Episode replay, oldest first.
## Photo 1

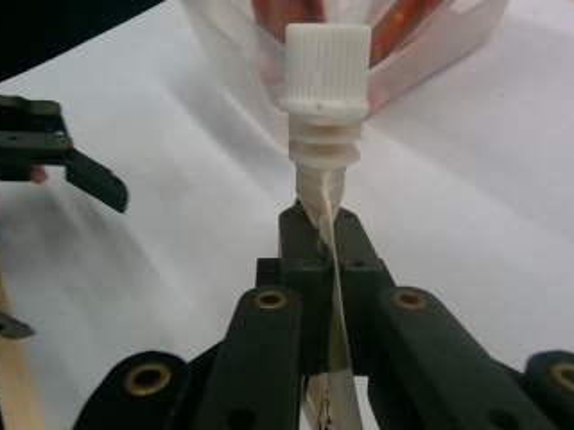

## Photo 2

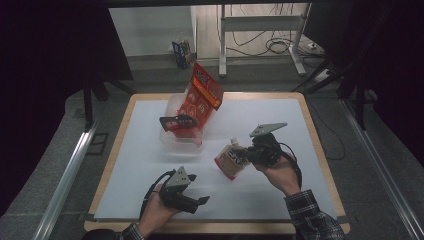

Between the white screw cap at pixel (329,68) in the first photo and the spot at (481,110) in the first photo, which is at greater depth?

The spot at (481,110) in the first photo

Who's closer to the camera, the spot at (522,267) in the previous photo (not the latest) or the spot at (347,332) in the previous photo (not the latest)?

The spot at (347,332) in the previous photo (not the latest)

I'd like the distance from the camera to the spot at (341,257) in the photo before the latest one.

Approx. 0.084 m

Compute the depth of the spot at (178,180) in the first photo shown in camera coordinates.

Approx. 0.296 m

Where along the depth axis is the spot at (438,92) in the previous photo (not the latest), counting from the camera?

Approx. 0.303 m

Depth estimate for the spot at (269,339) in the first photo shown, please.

Approx. 0.061 m

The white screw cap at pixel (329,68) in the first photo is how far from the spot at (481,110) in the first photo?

Approx. 0.243 m

